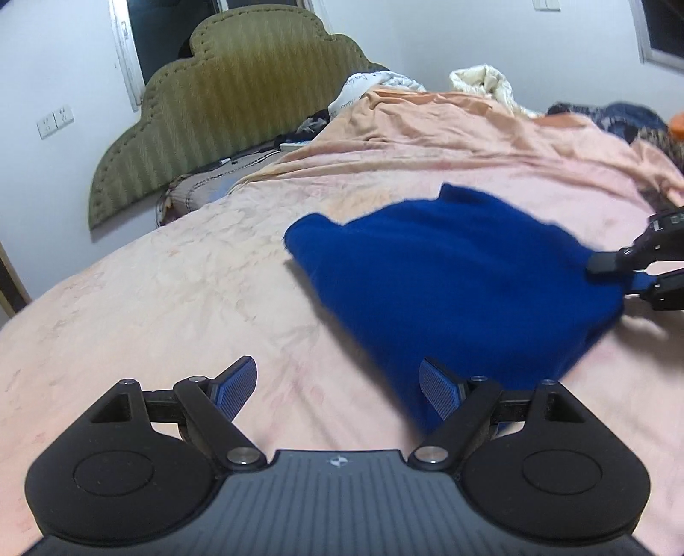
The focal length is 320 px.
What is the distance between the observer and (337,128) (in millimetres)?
767

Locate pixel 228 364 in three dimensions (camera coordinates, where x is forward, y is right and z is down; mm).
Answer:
(243, -91, 63)

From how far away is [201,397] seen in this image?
0.275 feet

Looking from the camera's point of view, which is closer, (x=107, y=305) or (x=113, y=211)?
(x=107, y=305)

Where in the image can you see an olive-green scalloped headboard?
(231, 99)

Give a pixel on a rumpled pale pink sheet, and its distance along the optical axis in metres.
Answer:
(179, 273), 0.398 metres

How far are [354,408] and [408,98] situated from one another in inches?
31.38

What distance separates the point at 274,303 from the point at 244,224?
237 mm

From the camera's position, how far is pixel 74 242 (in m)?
0.970

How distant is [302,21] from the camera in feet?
4.190

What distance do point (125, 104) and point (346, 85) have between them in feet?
3.090

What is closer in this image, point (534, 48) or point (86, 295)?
point (86, 295)

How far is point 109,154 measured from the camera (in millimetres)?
959

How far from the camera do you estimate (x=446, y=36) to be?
1523mm

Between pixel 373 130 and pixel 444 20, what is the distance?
163.8 cm

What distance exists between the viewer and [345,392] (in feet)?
0.669

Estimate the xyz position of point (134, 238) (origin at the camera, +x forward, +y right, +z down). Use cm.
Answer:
(116.2, -88.3, -20.4)

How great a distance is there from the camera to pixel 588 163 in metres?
0.409

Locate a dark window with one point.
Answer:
[170,30]

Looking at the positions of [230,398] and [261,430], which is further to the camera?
[261,430]

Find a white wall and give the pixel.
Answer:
[46,56]
